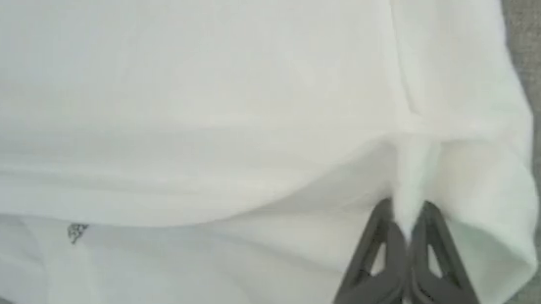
Measured from the camera, the closer of the spot at pixel column 215, row 263 and the spot at pixel column 356, row 54 is the spot at pixel column 356, row 54.
The vector from the spot at pixel column 215, row 263 to the spot at pixel column 345, row 83 has a length of 7.2 cm.
Of the spot at pixel column 88, row 271 and the spot at pixel column 292, row 29, the one sitting further away is the spot at pixel column 88, row 271.
From the lens, the spot at pixel column 345, row 83 is about 12.9 cm away.
Along the camera's viewing axis, the spot at pixel column 74, row 1 is 20.3 cm out.
The spot at pixel column 316, row 42 lies at roughly 13.8 cm from the camera.
